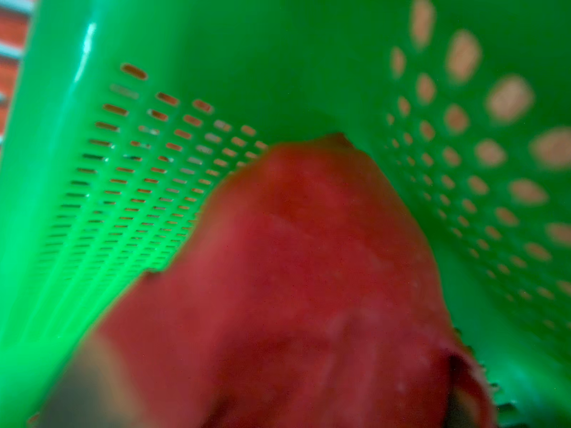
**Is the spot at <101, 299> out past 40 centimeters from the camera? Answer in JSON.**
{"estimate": false}

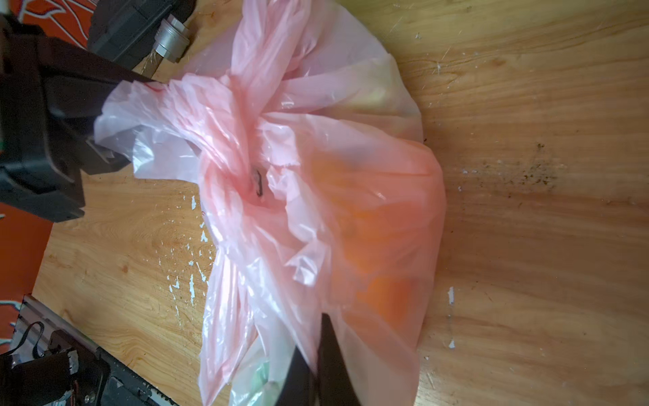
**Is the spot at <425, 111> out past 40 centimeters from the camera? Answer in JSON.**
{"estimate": false}

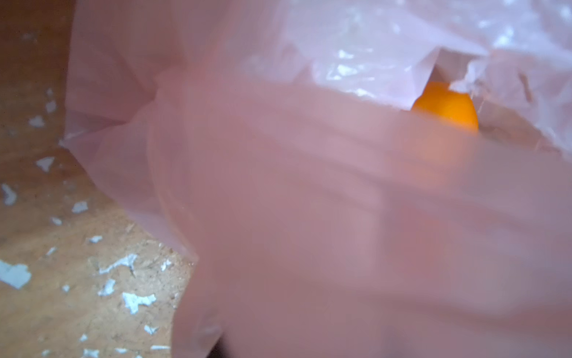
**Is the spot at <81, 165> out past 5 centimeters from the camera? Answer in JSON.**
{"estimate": true}

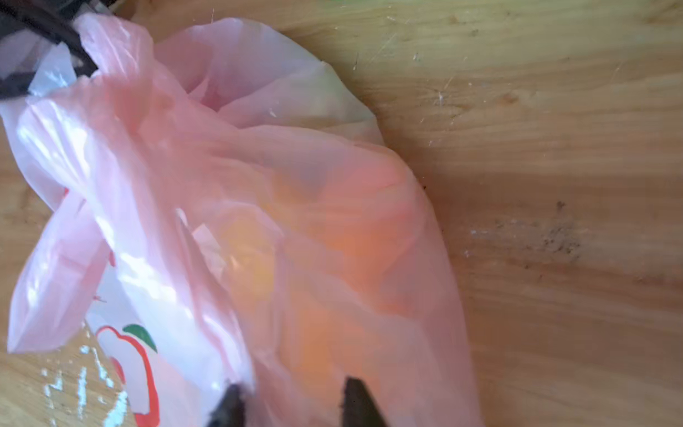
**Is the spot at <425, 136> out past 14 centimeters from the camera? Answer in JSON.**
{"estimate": true}

